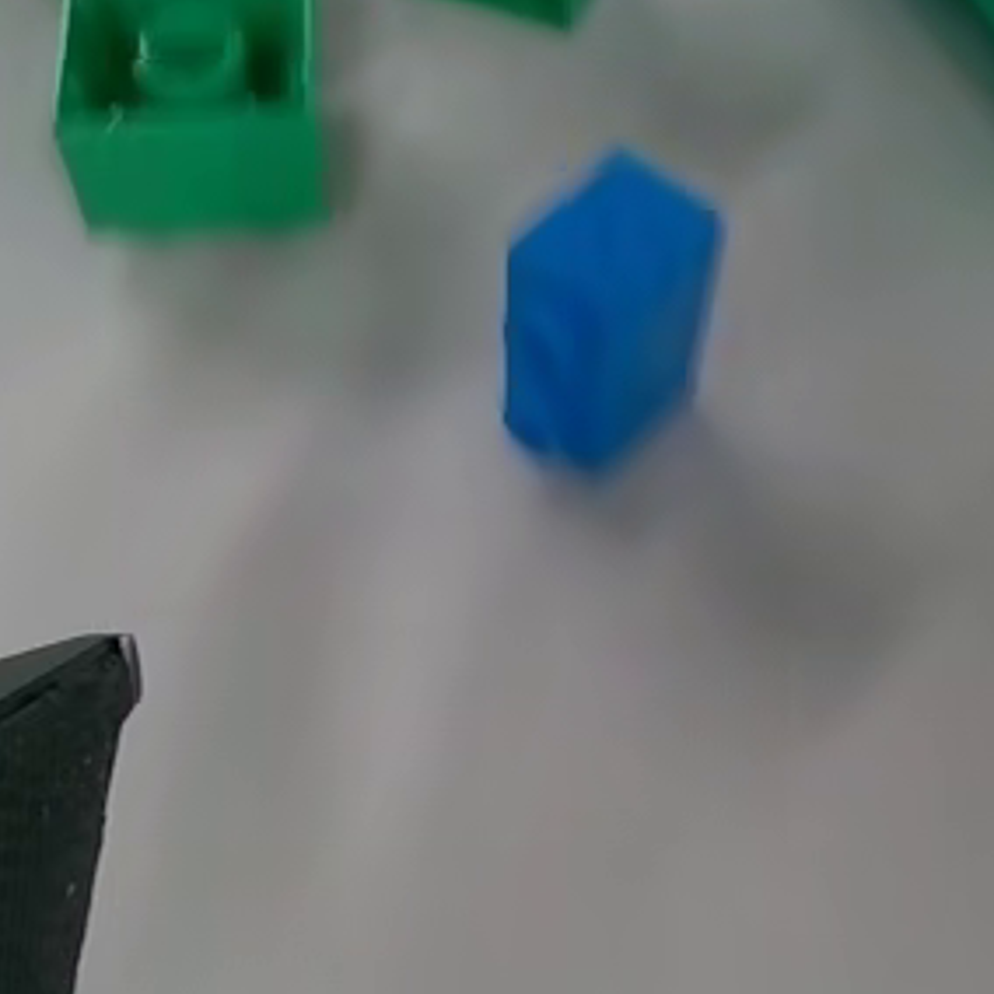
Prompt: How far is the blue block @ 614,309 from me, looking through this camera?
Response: 15.0 cm.

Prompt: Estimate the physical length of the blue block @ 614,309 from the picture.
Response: 3.9 cm.

